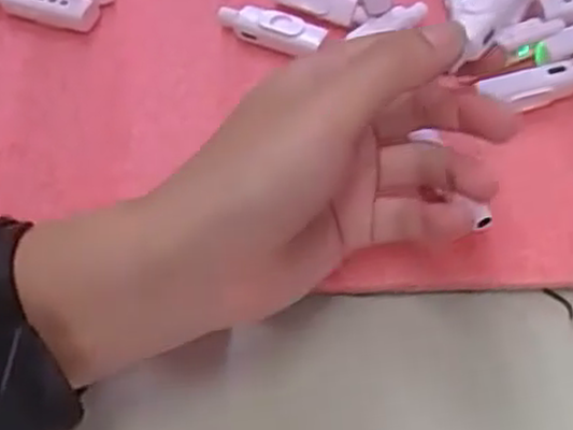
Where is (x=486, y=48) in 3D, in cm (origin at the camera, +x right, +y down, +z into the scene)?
(7.0, -5.9, 28.7)

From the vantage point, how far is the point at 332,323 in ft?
1.065

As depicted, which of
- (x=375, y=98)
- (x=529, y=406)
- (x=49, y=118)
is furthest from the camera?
(x=49, y=118)

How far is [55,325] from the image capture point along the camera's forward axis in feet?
0.882

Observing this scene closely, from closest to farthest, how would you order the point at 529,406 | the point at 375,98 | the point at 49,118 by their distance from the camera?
the point at 375,98, the point at 529,406, the point at 49,118

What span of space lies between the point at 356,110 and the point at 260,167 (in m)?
0.034

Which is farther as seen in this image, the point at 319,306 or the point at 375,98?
the point at 319,306

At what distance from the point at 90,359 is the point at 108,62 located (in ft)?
0.588

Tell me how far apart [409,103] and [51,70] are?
189mm

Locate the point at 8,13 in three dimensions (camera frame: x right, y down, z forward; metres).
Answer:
(-0.136, -0.099, 0.418)

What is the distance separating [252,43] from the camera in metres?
0.398

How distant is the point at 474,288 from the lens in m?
0.324

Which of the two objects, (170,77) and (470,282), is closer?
(470,282)

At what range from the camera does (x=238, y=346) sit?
317 millimetres

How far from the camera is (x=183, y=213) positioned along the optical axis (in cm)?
25.9

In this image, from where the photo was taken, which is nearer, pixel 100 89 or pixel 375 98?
pixel 375 98

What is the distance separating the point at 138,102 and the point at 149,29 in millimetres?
46

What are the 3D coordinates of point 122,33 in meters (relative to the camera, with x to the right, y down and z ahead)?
(-0.081, -0.089, 0.416)

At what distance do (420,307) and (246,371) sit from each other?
72mm

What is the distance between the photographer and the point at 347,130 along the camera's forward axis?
25.5 centimetres

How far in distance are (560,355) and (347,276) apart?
0.283ft

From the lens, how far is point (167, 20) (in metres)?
0.414

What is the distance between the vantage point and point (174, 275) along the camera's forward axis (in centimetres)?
26.2
